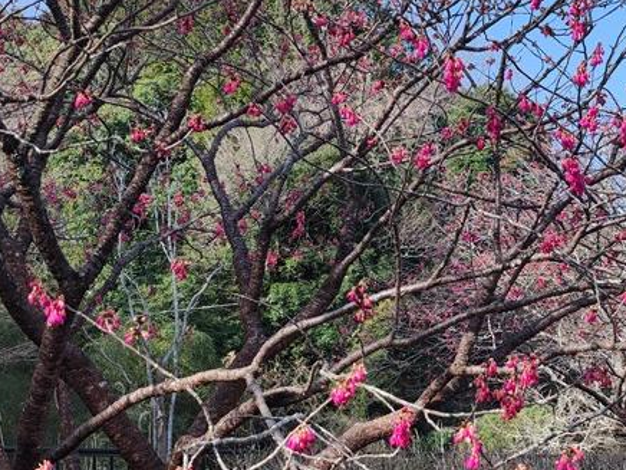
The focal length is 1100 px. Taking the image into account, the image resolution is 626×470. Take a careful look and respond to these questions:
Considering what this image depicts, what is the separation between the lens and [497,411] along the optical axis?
430cm

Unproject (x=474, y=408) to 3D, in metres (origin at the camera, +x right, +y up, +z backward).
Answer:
(0.68, -0.73, -4.61)

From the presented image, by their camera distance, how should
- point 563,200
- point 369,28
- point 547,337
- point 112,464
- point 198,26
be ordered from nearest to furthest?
point 563,200 < point 369,28 < point 198,26 < point 112,464 < point 547,337

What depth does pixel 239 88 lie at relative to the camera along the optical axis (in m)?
7.33

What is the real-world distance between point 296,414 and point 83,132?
5913 mm

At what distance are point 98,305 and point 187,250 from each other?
4304 millimetres

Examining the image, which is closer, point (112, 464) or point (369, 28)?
point (369, 28)

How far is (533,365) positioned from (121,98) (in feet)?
9.16

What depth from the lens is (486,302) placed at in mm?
5077

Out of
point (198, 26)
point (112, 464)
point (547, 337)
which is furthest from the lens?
point (547, 337)

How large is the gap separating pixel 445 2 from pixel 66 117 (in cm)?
198

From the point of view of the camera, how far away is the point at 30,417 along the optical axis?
16.7 feet

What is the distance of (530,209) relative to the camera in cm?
526

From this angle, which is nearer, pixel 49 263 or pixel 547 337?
pixel 49 263

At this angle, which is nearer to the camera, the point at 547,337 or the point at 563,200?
the point at 563,200

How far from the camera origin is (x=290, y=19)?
20.6 ft

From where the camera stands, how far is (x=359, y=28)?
5.85 meters

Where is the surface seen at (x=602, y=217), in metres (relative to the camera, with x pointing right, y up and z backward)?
(1.28, 0.08, -4.78)

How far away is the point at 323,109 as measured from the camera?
6113 millimetres

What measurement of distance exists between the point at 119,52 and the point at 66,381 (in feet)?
5.88

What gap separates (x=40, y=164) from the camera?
17.2 feet

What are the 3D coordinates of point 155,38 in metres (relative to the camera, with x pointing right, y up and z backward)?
(-0.95, 1.21, -6.98)

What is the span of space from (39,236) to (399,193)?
1618 millimetres
